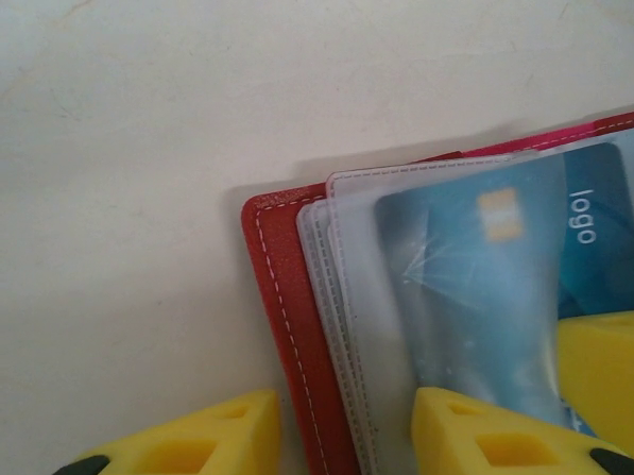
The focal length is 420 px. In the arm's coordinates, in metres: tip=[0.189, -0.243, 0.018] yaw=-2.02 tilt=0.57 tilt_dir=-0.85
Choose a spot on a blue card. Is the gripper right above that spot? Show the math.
Blue card: at (499, 276)
Spot straight below the gripper: (347, 409)
Error right in the image ≈ 0.035 m
Error up in the image ≈ 0.029 m
Image right, in the arm's axes = (cos(yaw), sin(yaw)) = (cos(-2.02), sin(-2.02)) = (-0.434, -0.901)
Image up, in the arm's axes = (-sin(yaw), cos(yaw)) = (0.901, -0.434)
Move = error right · image right + error up · image up = 0.035 · (-0.434, -0.901) + 0.029 · (0.901, -0.434) = (0.011, -0.044) m
New position = tip + move = (0.189, -0.243) + (0.011, -0.044) = (0.200, -0.287) m
Length of the move = √(0.011² + (-0.044)²) = 0.045 m
Lined up (within 0.02 m)? 0.045 ≥ 0.02, so no
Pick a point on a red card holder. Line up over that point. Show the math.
Red card holder: at (278, 308)
Spot straight below the gripper: (347, 409)
Error right in the image ≈ -0.016 m
Error up in the image ≈ 0.023 m
Image right, in the arm's axes = (cos(yaw), sin(yaw)) = (cos(-2.02), sin(-2.02)) = (-0.434, -0.901)
Image up, in the arm's axes = (-sin(yaw), cos(yaw)) = (0.901, -0.434)
Move = error right · image right + error up · image up = -0.016 · (-0.434, -0.901) + 0.023 · (0.901, -0.434) = (0.028, 0.004) m
New position = tip + move = (0.189, -0.243) + (0.028, 0.004) = (0.217, -0.239) m
Length of the move = √(0.028² + 0.004²) = 0.028 m
Lined up before moving (within 0.02 m)? 0.028 ≥ 0.02, so no
